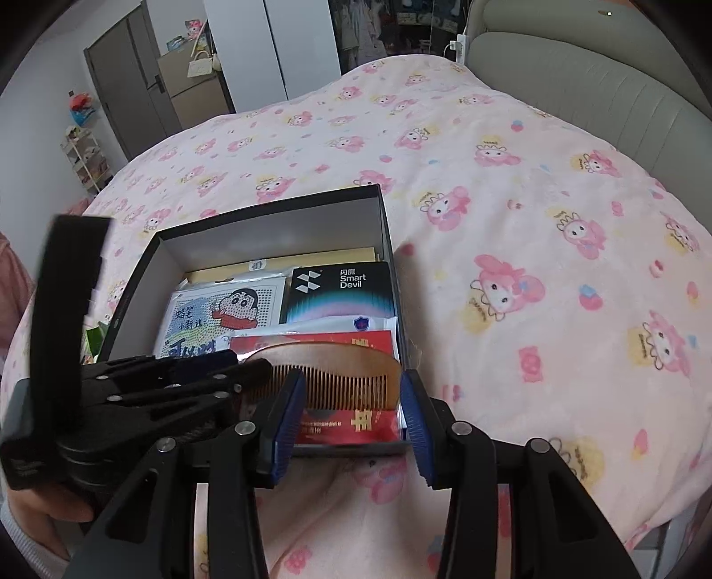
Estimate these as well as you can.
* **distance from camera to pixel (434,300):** 10.8 inches
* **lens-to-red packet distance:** 7.0 inches
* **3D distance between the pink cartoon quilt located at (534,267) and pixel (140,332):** 17.7 inches
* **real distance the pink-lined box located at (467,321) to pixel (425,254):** not in the image
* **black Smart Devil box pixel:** (343,287)
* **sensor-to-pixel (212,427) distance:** 3.7 inches
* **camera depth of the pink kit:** not visible
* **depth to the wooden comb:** 7.6 inches
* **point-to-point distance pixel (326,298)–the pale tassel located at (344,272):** pale tassel not found
